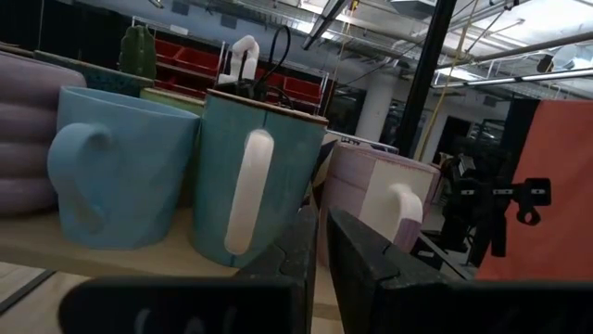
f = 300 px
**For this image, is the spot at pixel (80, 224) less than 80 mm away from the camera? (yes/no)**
no

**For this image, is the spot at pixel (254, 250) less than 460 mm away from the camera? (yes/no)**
yes

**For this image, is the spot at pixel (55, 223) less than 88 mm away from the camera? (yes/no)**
no

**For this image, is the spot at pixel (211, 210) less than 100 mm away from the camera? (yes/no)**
no

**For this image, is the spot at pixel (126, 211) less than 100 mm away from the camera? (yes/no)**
no

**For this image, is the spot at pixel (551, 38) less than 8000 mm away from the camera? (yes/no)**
yes

